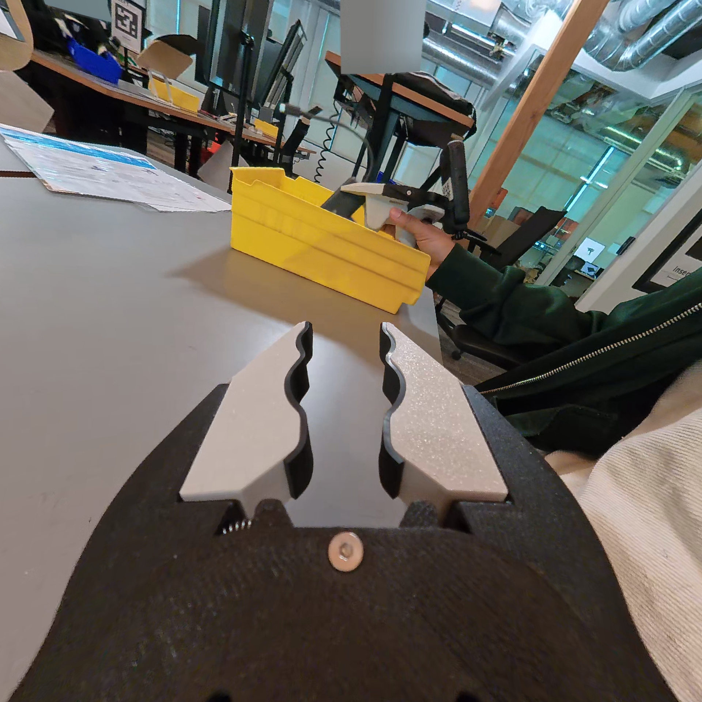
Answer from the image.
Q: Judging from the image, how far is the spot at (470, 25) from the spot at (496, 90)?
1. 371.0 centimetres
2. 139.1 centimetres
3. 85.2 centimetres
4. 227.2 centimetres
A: 3.
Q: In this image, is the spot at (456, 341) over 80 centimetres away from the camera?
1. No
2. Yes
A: 1.
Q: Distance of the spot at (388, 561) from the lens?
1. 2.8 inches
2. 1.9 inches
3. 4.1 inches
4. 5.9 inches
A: 2.
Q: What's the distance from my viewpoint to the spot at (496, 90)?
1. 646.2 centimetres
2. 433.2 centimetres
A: 2.
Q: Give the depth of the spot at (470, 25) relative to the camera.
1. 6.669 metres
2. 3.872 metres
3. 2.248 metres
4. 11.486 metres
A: 2.
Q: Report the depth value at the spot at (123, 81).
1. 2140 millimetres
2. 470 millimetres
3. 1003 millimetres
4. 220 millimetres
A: 1.
